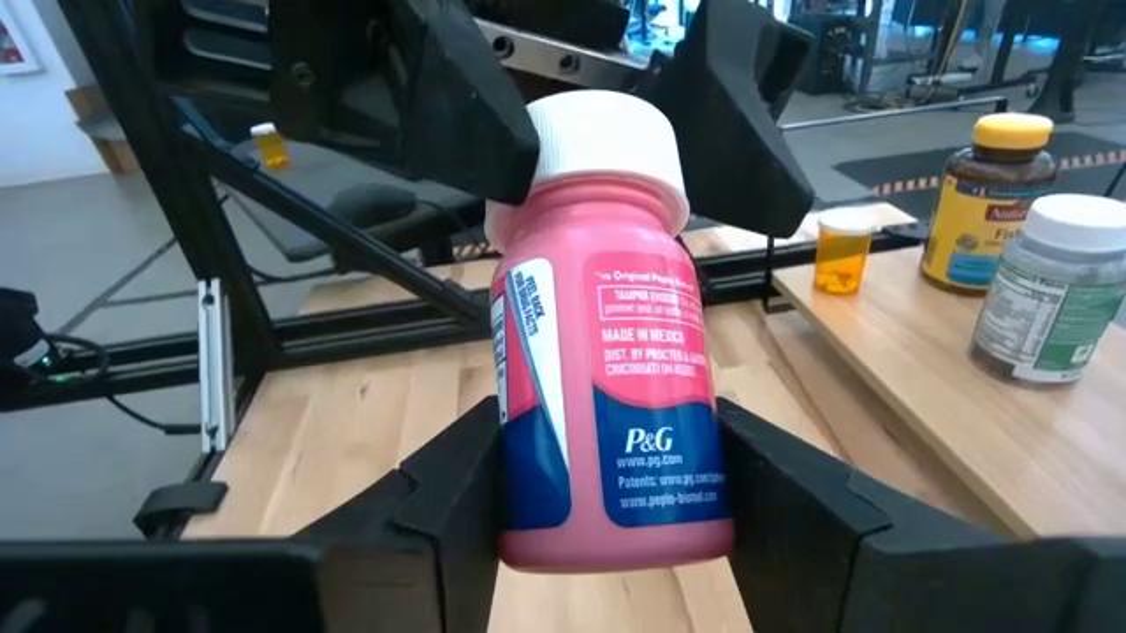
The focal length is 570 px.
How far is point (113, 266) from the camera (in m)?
3.023
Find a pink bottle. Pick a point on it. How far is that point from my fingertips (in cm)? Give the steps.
Where the fingertips would meet: at (613, 417), depth ≈ 10.9 cm
Pink bottle: at (616, 494), depth ≈ 7.9 cm
Ahead = object depth - fingertip depth = 7.9 - 10.9 = -3.0 cm
Right of the fingertips ≈ -0.3 cm
Down from the fingertips ≈ 0.6 cm
Total distance = √(ahead² + right² + down²) = √((-3.0)² + (-0.3)² + 0.6²) = 3.1 cm
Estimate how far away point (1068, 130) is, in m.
3.190
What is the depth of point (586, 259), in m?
0.090
